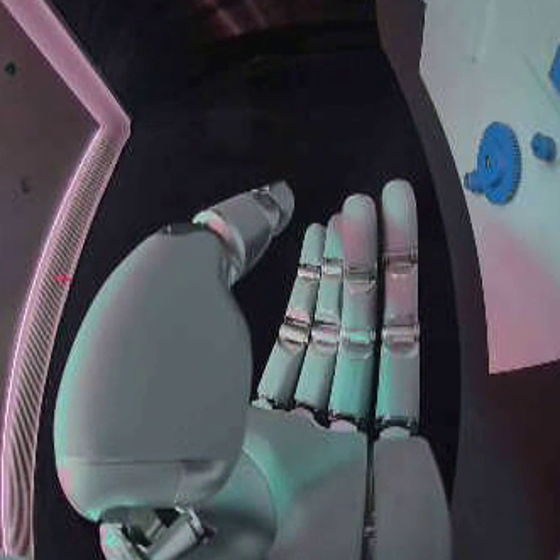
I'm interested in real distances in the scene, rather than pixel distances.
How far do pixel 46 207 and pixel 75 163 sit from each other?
1.071ft

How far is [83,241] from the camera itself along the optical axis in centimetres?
109.5

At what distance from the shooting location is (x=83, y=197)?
109.2 cm

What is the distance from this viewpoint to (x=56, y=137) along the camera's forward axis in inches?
35.48

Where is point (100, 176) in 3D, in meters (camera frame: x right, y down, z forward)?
(-1.190, -0.567, 1.178)

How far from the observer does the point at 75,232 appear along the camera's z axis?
1.051 meters

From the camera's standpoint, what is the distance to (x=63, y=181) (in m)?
0.996

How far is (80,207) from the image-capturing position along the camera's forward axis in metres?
1.074

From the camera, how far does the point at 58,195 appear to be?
973 mm

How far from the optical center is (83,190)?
3.579 feet

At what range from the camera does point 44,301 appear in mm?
888

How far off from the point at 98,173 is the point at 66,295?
691mm

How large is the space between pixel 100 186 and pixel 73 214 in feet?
0.790

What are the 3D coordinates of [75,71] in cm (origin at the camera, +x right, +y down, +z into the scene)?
(-139.0, -120.2, 92.6)

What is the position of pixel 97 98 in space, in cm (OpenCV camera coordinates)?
(-130.0, -108.6, 112.8)
